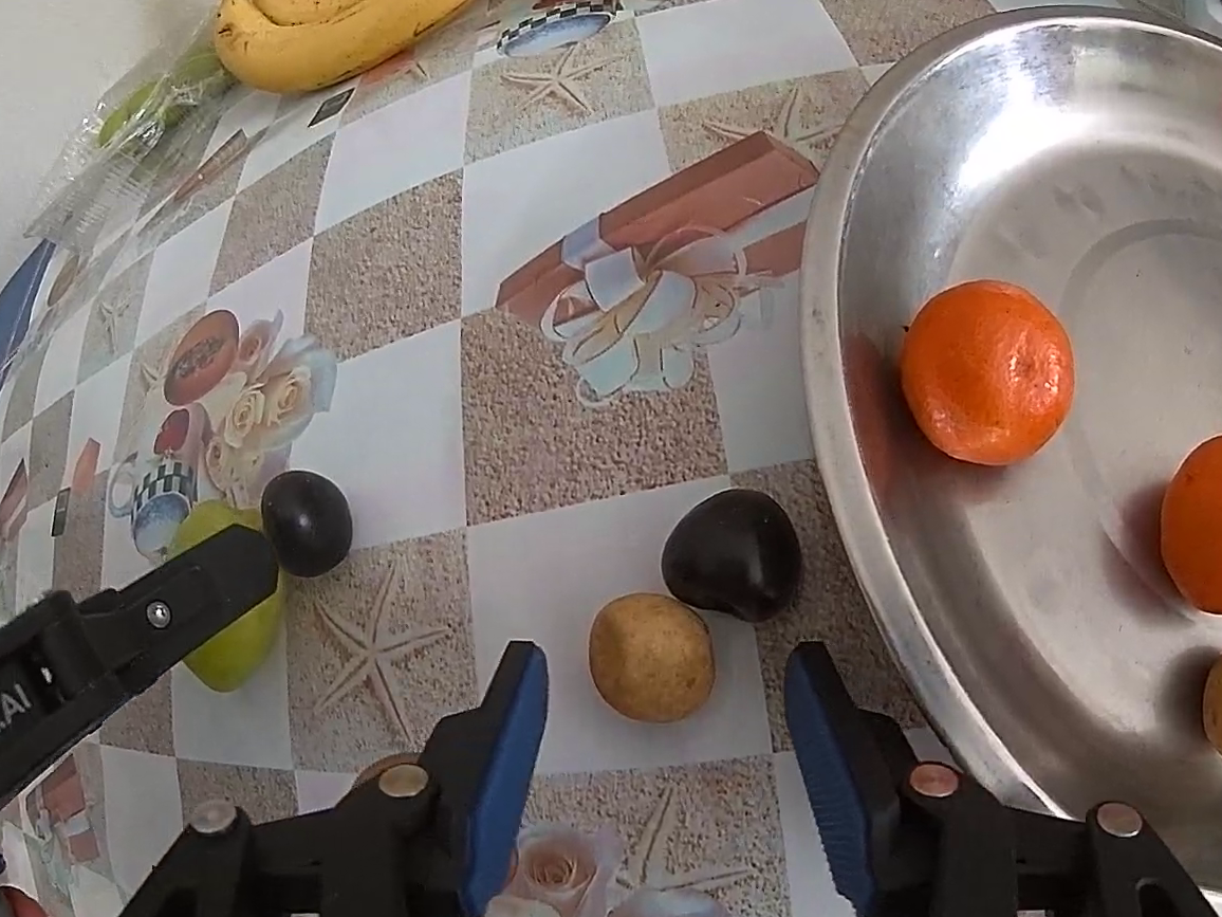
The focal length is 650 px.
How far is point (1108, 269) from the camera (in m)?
0.131
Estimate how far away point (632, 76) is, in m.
0.184
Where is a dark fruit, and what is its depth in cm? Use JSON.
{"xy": [729, 555], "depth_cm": 11.8}
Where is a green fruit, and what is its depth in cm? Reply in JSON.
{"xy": [225, 660], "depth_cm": 14.2}
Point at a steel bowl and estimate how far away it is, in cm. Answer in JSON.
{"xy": [1124, 168], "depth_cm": 13.4}
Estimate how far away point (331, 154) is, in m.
0.217
